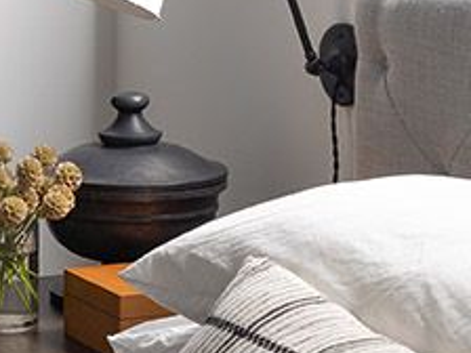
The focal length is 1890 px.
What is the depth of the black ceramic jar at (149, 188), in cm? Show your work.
Endpoints: (178, 144), (78, 256)
True size ≈ 21.3 cm
Apparent size = √((178 - 78)² + (256 - 144)²) = 150 px
Distance = focal length × true size / apparent size = 1890 × 21.3 / 150 = 268.4 cm
